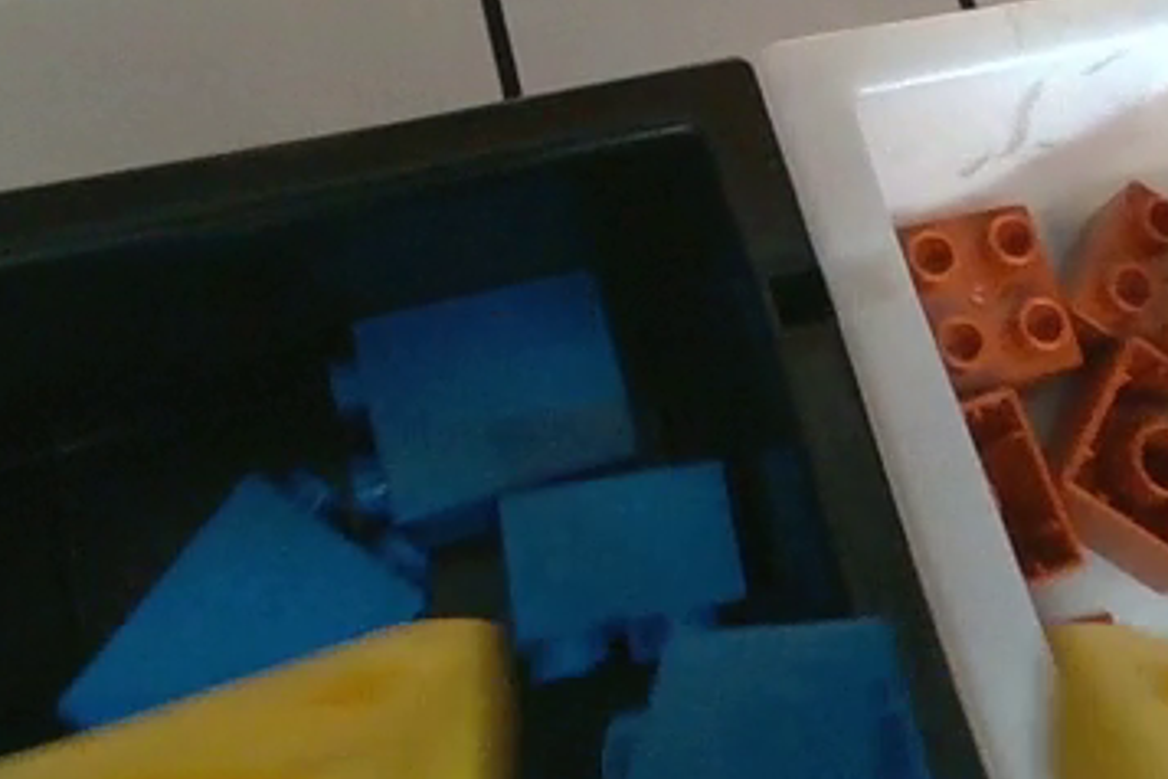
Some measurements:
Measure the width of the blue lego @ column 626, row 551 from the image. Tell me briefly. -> 1.2 inches, roughly.
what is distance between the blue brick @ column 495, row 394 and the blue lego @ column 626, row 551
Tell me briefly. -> Estimated: 1.3 inches.
